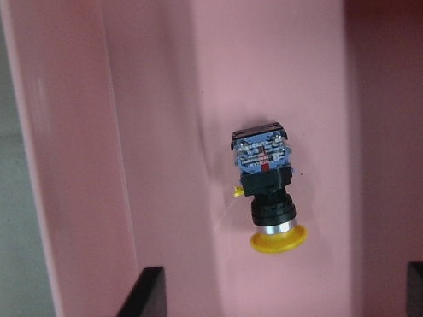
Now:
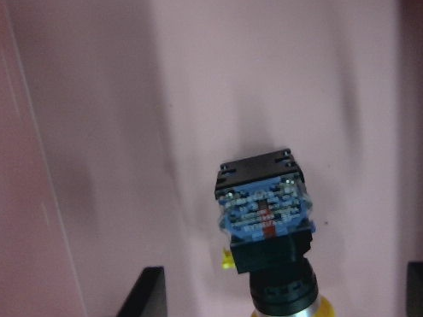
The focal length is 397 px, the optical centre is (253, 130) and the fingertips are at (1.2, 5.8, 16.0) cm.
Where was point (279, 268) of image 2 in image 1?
[271, 193]
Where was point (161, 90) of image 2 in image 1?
[197, 81]
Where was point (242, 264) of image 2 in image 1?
[248, 189]
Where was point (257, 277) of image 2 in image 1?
[257, 200]
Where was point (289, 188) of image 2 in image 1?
[278, 139]
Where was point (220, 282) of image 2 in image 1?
[230, 216]
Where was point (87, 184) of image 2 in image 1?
[143, 145]
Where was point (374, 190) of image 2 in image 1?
[333, 153]
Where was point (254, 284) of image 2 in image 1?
[254, 206]
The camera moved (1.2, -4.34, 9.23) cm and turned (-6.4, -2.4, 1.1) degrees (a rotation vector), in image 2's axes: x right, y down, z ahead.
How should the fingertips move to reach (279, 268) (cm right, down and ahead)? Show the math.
In image 1: (271, 193)
Lens distortion: small
With the camera's turn undone = (271, 193) rotated by (6.4, 2.4, -1.1) degrees = (288, 148)
Parallax in y = 148 - 268 = -120 px
Pixels from centre = 148 - 130 = 18 px
Depth = (focal length * move down - pixels from centre * move ahead) / parallax = (397 * (-4.34) - 18 * 9.23) / (-120) = (-1722.98 - 166.14) / (-120) = -1889.12 / (-120) = 15.7 cm
Right of the camera = (x - centre x) * depth / focal length = (279 - 253) * 15.7 / 397 = 1.0 cm
Down from the camera = (y - centre y) * depth / focal length = (268 - 130) * 15.7 / 397 = 5.5 cm
Offset = (right, down, depth) - fingertips = (1.0, 5.5, 15.7) - (1.2, 5.8, 16.0) = (-0.2, -0.3, -0.3) cm
If I closed now, would that point be between the fingertips? yes
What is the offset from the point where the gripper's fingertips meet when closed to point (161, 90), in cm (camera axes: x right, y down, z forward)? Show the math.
In image 1: (197, 81)
Lens distortion: small
With the camera's turn undone = (197, 81) rotated by (6.4, 2.4, -1.1) degrees = (212, 36)
Parallax in y = 36 - 90 = -54 px
Pixels from centre = 36 - 130 = -94 px
Depth = (focal length * move down - pixels from centre * move ahead) / parallax = (397 * (-4.34) - (-94) * 9.23) / (-54) = (-1722.98 - (-867.62)) / (-54) = -855.36 / (-54) = 15.8 cm
Right of the camera = (x - centre x) * depth / focal length = (161 - 253) * 15.8 / 397 = -3.7 cm
Down from the camera = (y - centre y) * depth / focal length = (90 - 130) * 15.8 / 397 = -1.6 cm
Offset = (right, down, depth) - fingertips = (-3.7, -1.6, 15.8) - (1.2, 5.8, 16.0) = (-4.9, -7.4, -0.2) cm
If I closed now, would that point be between the fingertips? no
